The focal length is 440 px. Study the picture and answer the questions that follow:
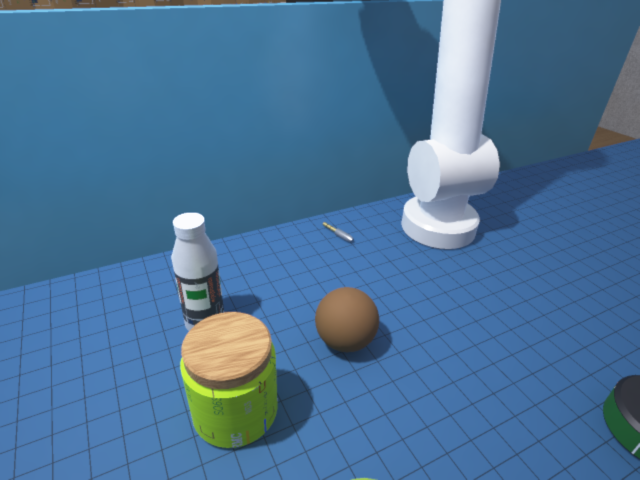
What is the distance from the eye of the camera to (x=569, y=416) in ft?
1.415

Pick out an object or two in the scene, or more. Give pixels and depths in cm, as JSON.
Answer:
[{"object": "ball", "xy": [347, 319], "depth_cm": 44.6}, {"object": "jar", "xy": [230, 378], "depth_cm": 33.9}]

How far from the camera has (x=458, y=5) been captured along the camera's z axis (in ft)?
1.713

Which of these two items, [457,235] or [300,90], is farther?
[300,90]

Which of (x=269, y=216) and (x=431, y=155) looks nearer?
(x=431, y=155)

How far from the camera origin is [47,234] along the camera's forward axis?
0.689 m

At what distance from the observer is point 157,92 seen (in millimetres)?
652

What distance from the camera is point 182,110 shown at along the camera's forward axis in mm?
683

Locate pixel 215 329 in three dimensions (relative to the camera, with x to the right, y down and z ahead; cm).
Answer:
(-9.0, 7.7, 37.8)

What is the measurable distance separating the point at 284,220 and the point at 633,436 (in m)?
0.650

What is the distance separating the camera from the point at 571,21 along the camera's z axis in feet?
3.160

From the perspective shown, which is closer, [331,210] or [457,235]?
[457,235]

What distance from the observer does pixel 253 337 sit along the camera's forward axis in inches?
14.64

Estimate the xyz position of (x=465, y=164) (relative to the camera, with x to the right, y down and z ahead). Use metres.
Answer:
(0.198, -0.103, 0.594)

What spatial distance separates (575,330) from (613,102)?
2.919 meters

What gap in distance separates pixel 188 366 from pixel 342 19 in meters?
0.615

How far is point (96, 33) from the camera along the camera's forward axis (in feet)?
1.901

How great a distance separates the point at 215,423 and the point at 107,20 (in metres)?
0.528
